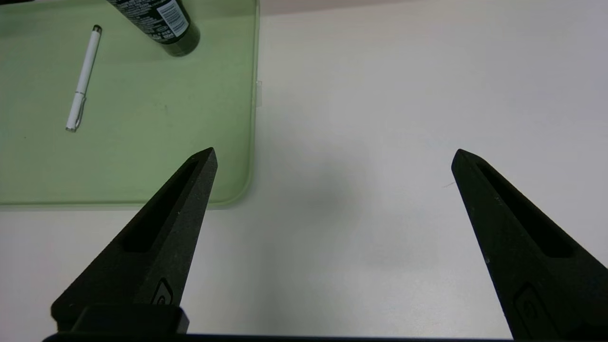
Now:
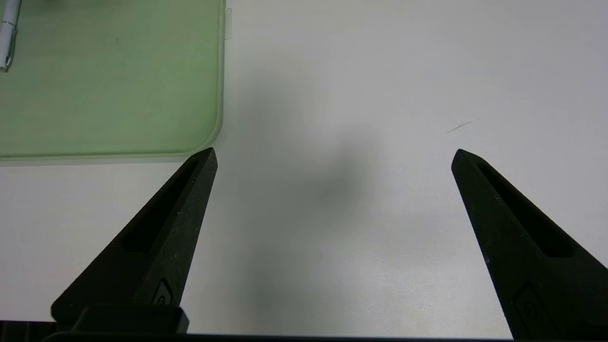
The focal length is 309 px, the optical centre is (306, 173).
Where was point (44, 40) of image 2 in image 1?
[106, 105]
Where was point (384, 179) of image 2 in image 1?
[393, 225]
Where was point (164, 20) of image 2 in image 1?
[205, 89]
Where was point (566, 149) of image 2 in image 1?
[551, 200]
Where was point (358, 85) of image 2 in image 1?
[369, 145]
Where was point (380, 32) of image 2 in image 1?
[386, 100]
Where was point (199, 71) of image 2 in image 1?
[234, 131]
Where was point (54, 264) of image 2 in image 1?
hidden
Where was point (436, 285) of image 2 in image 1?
[441, 321]
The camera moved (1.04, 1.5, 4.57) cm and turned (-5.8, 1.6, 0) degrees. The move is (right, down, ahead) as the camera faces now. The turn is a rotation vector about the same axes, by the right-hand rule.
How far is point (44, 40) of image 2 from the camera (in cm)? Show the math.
Same point in image 1: (106, 105)
Lens distortion: small
Without the rotation = (106, 105) rotated by (5.8, -1.6, 0) degrees = (88, 70)
Parallax in x = 88 − 44 = 44 px
Pixels from centre = 88 − 306 = -218 px
Depth = (focal length × move right − pixels from centre × move ahead) / parallax = (309 × 1.04 − (-218) × 4.57) / 44 = (321.36 − (-996.26)) / 44 = 1317.62 / 44 = 29.9 cm
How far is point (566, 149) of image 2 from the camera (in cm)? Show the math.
Same point in image 1: (551, 200)
Lens distortion: small
Without the rotation = (551, 200) rotated by (5.8, -1.6, 0) degrees = (536, 168)
Parallax in x = 536 − 566 = -30 px
Pixels from centre = 536 − 306 = 230 px
Depth = (focal length × move right − pixels from centre × move ahead) / parallax = (309 × 1.04 − 230 × 4.57) / (-30) = (321.36 − 1051.1) / (-30) = -729.74 / (-30) = 24.3 cm
